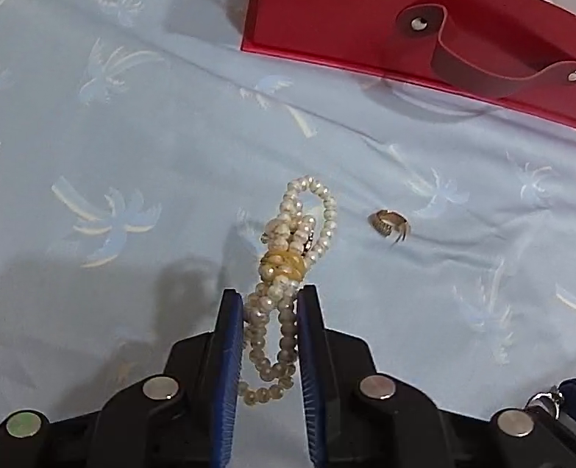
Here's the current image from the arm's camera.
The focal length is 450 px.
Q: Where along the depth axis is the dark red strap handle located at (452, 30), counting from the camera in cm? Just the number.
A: 23.4
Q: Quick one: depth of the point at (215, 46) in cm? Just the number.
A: 25.7
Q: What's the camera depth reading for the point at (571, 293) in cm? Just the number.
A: 22.1
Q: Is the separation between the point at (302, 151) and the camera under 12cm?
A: No
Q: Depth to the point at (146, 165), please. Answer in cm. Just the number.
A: 20.3
